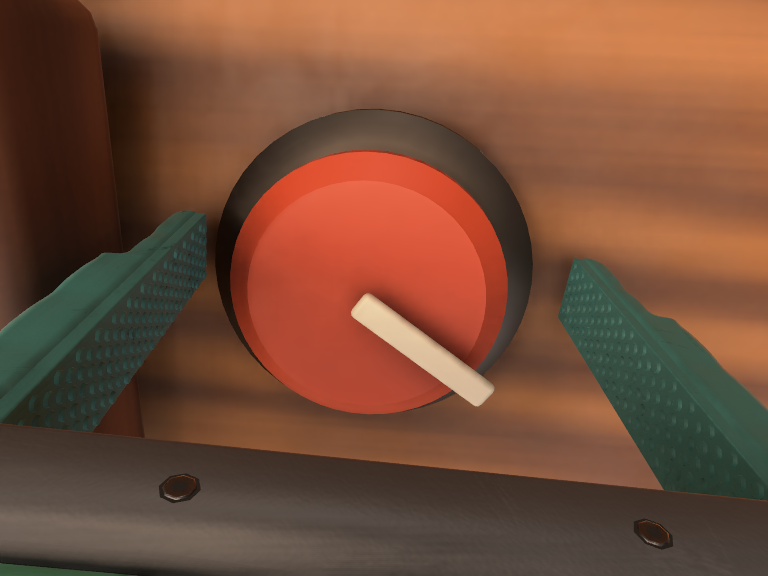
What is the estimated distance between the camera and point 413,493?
0.242 feet

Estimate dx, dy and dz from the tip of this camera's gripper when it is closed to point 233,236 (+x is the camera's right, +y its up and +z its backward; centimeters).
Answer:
(-5.7, 1.1, -0.5)

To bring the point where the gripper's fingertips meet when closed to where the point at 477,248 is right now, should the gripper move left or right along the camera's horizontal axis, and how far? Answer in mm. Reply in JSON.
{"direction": "right", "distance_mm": 28}

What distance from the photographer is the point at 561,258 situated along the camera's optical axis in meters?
0.222

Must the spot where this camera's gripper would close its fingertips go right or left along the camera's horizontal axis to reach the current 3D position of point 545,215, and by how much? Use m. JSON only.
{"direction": "right", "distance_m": 0.058}

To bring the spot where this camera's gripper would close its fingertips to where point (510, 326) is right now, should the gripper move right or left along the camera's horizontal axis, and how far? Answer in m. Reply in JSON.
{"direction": "right", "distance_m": 0.046}

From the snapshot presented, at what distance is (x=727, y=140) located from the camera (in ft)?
0.670

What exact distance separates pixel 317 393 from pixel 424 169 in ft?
0.284

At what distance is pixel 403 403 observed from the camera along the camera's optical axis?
0.209 m

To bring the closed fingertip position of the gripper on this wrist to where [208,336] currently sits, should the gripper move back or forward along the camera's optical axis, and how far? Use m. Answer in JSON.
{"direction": "forward", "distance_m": 0.033}

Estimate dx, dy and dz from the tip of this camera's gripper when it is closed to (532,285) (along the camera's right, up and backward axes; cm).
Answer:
(5.6, -0.7, -1.8)

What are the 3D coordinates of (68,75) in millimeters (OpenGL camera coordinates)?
(-85, 57, -156)

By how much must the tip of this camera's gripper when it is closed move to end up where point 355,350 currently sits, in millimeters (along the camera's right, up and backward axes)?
(-12, -29, 7)

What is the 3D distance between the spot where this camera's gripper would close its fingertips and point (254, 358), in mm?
70

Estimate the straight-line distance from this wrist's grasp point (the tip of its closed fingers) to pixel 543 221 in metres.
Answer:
0.061

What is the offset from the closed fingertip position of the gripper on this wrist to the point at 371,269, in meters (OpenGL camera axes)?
(-0.006, -0.001, 0.017)

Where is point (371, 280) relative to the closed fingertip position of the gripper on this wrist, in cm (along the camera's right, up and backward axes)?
(-0.6, -0.5, 1.6)

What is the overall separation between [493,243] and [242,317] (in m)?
0.090

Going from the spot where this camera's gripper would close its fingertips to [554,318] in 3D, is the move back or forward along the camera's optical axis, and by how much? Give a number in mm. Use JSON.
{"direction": "forward", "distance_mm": 22}

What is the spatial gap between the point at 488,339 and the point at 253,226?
0.088 m
